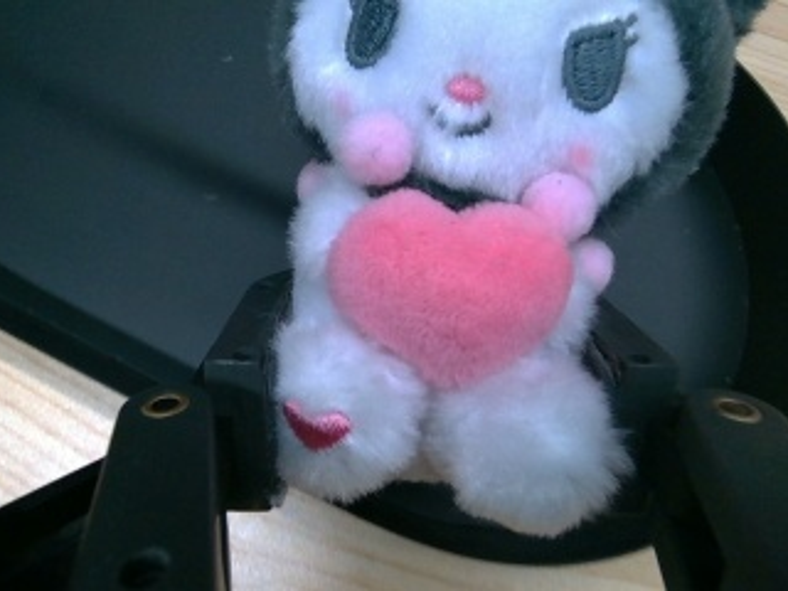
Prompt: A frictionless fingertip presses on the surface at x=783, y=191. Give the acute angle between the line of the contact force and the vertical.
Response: 85°.

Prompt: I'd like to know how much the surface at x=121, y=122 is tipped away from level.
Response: 1°.

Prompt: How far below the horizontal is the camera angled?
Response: 78°.

